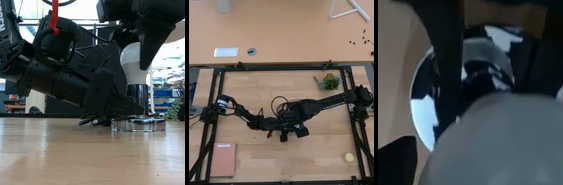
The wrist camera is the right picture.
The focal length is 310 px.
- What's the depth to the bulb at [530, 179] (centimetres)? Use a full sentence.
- The bulb at [530, 179] lies at roughly 7.2 centimetres from the camera.
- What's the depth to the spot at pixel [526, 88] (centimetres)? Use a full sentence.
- The spot at pixel [526, 88] lies at roughly 17.6 centimetres from the camera.
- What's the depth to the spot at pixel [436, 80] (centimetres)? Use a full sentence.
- The spot at pixel [436, 80] lies at roughly 20.5 centimetres from the camera.
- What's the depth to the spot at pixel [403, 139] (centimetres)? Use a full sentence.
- The spot at pixel [403, 139] lies at roughly 10.4 centimetres from the camera.
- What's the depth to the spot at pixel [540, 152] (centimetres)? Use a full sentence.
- The spot at pixel [540, 152] lies at roughly 7.3 centimetres from the camera.
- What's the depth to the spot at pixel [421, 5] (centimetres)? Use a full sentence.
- The spot at pixel [421, 5] lies at roughly 13.6 centimetres from the camera.
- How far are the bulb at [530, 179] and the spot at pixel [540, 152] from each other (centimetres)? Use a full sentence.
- The bulb at [530, 179] and the spot at pixel [540, 152] sit about 0.7 centimetres from each other.
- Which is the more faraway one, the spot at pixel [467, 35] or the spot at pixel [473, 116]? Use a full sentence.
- Of the spot at pixel [467, 35] and the spot at pixel [473, 116], the one with the larger depth is the spot at pixel [467, 35].
